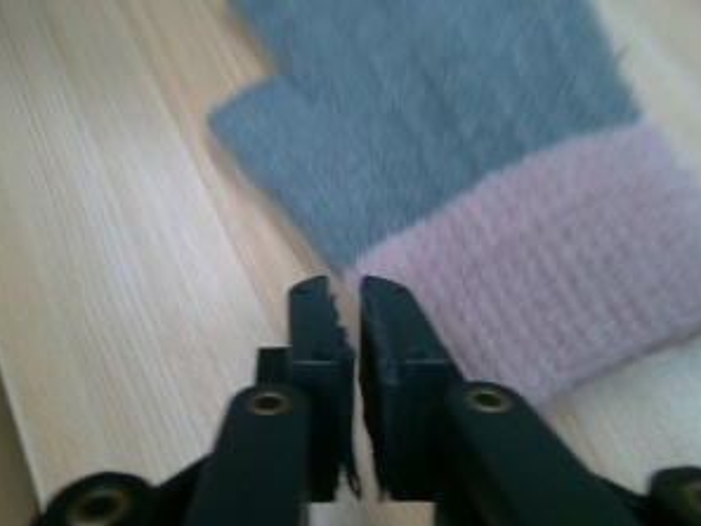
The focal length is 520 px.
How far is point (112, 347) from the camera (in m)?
0.149
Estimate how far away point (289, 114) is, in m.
0.151
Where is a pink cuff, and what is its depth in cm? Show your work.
Location: (570, 272)
Edges: (510, 169), (593, 374)
Size in pixels = sqrt((593 - 510)^2 + (374 - 169)^2) = 221 px
True size ≈ 5.0 cm
Depth = focal length * true size / size in pixels = 520 * 5.0 / 221 = 11.8 cm
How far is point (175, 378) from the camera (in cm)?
14.3
